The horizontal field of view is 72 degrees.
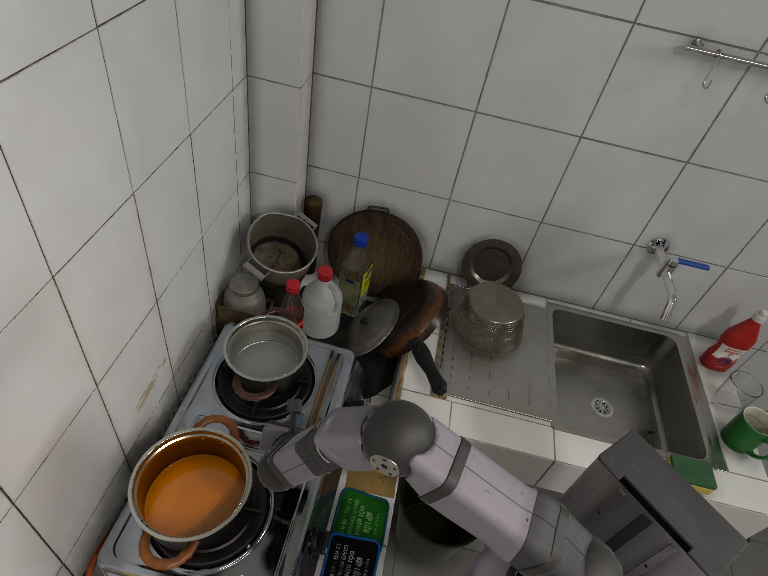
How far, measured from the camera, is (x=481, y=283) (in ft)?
4.64

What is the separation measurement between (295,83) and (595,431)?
46.30 inches

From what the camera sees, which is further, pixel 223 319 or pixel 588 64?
pixel 223 319

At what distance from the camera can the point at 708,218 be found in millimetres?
1298

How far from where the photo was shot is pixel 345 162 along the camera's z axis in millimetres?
1384

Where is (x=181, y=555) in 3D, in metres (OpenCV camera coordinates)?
(-0.329, 0.435, 0.856)

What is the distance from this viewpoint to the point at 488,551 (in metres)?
0.79

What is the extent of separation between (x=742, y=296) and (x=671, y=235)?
0.30m

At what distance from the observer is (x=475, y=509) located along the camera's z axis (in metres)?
0.61

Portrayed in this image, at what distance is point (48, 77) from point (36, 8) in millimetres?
71

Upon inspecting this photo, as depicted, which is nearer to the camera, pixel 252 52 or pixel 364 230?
pixel 252 52

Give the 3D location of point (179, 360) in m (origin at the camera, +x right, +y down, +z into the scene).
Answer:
(-0.465, 0.165, 1.196)

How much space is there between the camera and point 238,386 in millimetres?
1093

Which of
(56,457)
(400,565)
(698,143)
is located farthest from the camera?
(400,565)

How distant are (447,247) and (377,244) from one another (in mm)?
202

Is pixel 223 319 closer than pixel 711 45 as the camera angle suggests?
No

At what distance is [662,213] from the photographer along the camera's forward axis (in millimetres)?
1312

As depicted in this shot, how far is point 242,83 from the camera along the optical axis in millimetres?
1161

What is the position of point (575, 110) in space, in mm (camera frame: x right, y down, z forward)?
(429, -398, 1180)

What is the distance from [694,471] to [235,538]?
1000 millimetres

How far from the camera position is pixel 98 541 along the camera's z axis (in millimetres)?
1015

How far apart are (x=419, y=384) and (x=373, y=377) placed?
164mm

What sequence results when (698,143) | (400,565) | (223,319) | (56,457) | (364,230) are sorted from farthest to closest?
(400,565) > (364,230) > (223,319) > (698,143) > (56,457)
